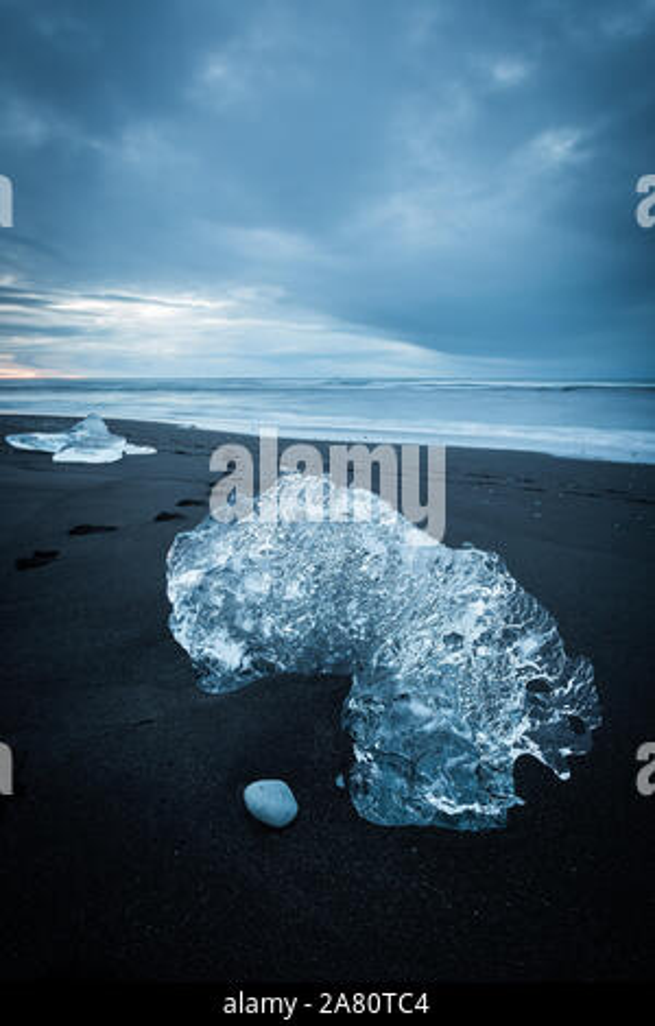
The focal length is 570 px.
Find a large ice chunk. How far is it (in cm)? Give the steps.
Position in the image: (391, 645)
Endpoints: (191, 531), (566, 762)
Size in the image = √((566 − 191)² + (762 − 531)²) = 440 px
Physical size ≈ 68.0 cm
Distance = focal length × physical size / size in the image = 570 × 68.0 / 440 = 88.1 cm
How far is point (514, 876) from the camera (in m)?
0.675
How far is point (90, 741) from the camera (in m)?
0.786
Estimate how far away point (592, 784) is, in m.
0.770
